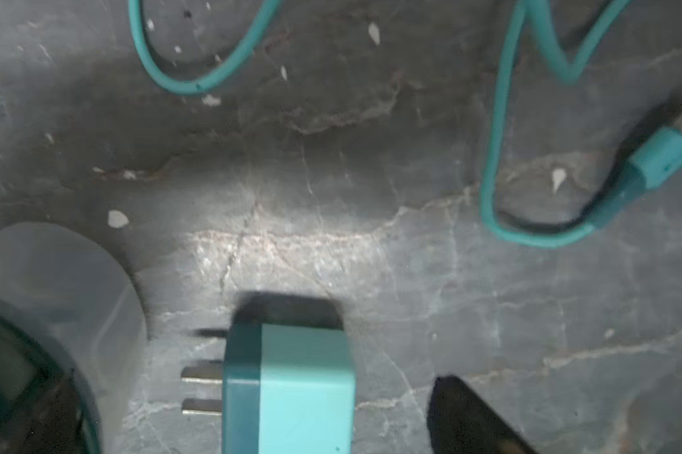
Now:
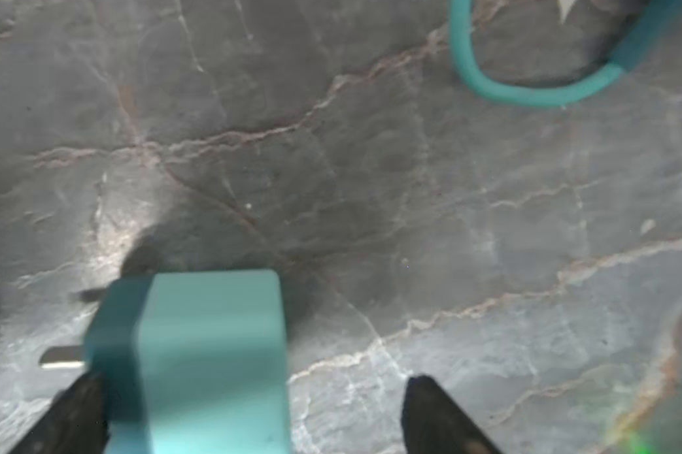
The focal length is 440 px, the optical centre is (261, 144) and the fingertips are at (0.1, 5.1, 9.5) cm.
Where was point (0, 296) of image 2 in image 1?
[148, 324]
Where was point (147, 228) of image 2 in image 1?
[258, 291]
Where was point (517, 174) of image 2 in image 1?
[519, 285]
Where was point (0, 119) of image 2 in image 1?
[172, 207]
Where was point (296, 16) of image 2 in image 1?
[378, 167]
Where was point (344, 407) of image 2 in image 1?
[379, 439]
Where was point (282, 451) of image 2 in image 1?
out of view
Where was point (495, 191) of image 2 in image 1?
[502, 295]
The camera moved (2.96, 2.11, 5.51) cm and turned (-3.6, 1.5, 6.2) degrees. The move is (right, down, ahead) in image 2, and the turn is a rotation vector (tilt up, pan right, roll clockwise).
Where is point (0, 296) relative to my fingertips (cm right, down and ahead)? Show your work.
In image 1: (148, 324)
Lens distortion: small
With the camera's turn undone = (148, 324) rotated by (3.6, -1.5, -6.2) degrees = (157, 305)
Shift in x = 157 - 0 = 157 px
Pixels from centre = 157 - 261 = -104 px
Depth = (focal length * move right - pixels from centre * move ahead) / shift = (440 * 2.96 - (-104) * 5.51) / 157 = (1302.4 - (-573.04)) / 157 = 1875.44 / 157 = 11.9 cm
Right of the camera ≈ -7.0 cm
Down from the camera ≈ 3.8 cm
From the fingertips = (right, down, depth) - fingertips = (-7.0, 3.8, 11.9) - (0.1, 5.1, 9.5) = (-7.1, -1.3, 2.4) cm
Between the fingers? no
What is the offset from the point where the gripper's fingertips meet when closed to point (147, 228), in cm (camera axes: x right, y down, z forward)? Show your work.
In image 1: (258, 291)
Lens distortion: small
With the camera's turn undone = (258, 291) rotated by (3.6, -1.5, -6.2) degrees = (261, 261)
Shift in x = 261 - 147 = 114 px
Pixels from centre = 261 - 261 = 0 px
Depth = (focal length * move right - pixels from centre * move ahead) / shift = (440 * 2.96 - 0 * 5.51) / 114 = (1302.4 - 0) / 114 = 1302.4 / 114 = 11.4 cm
Right of the camera ≈ -3.0 cm
Down from the camera ≈ 2.0 cm
From the fingertips = (right, down, depth) - fingertips = (-3.0, 2.0, 11.4) - (0.1, 5.1, 9.5) = (-3.1, -3.1, 1.9) cm
Between the fingers? no
